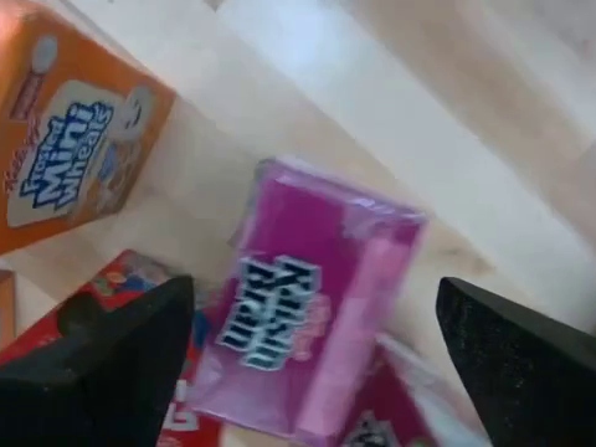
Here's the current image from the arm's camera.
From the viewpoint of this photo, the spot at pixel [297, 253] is 102 mm away.
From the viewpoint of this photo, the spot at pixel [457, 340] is 96 mm away.
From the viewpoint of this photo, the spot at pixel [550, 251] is 223 mm away.
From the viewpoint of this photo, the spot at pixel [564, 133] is 212 mm away.
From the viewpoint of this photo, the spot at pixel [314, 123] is 207 mm away.
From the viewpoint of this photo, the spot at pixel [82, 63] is 111 mm away.
